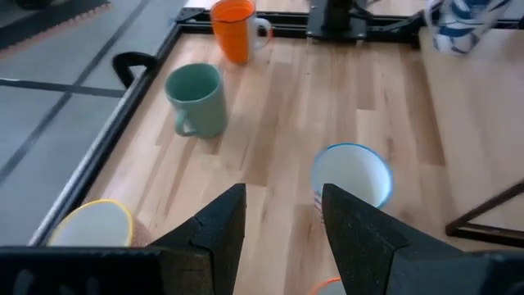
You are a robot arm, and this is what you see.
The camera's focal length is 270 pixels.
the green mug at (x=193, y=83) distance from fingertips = 379 mm
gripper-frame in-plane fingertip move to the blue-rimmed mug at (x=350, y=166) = right by 90 mm and down by 69 mm
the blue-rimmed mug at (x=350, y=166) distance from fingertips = 221 mm
